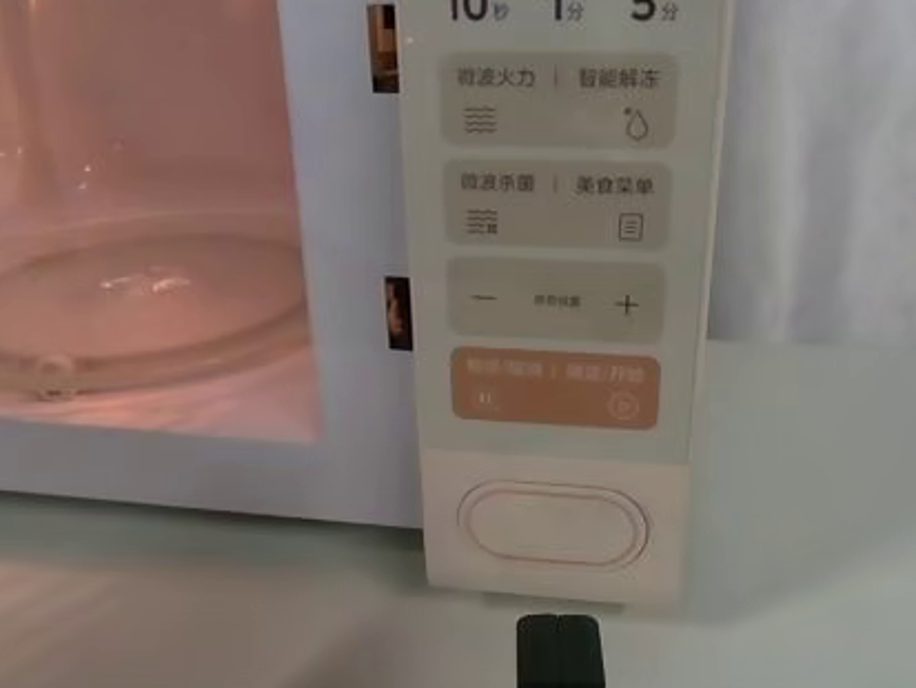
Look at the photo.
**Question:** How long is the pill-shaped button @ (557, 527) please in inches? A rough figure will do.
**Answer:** About 2 inches.

